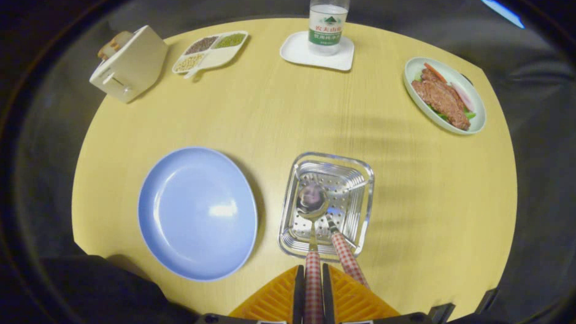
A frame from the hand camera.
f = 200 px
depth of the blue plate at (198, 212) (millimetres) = 269
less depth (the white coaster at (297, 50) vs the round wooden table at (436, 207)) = round wooden table
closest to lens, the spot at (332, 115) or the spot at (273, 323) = spot at (273, 323)
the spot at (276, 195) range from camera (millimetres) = 269
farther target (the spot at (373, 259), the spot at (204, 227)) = spot at (204, 227)
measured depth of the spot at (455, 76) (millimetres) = 287
